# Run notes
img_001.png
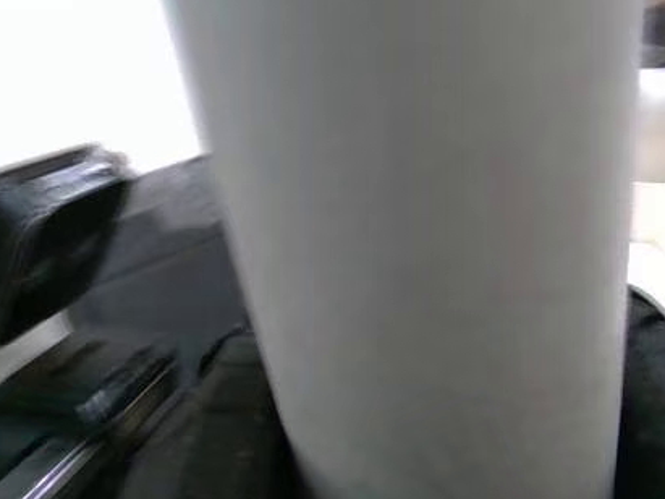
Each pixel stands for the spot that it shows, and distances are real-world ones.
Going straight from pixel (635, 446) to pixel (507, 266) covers 3 centimetres.
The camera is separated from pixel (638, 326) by 7 centimetres.
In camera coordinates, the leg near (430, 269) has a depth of 5 centimetres.
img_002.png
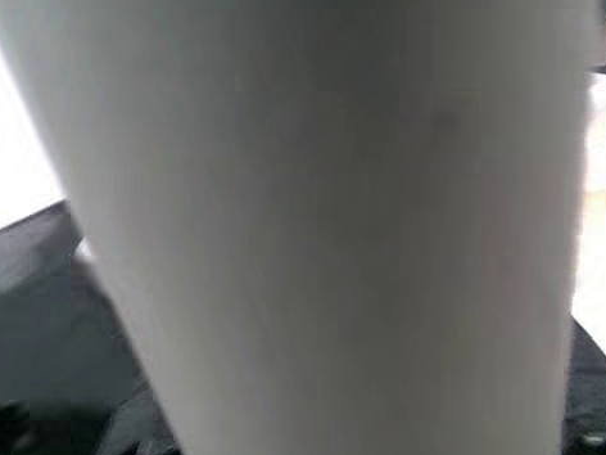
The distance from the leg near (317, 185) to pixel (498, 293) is 2 centimetres.
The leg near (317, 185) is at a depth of 4 centimetres.
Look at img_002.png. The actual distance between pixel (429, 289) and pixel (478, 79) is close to 2 centimetres.
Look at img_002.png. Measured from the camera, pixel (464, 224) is 4 centimetres away.
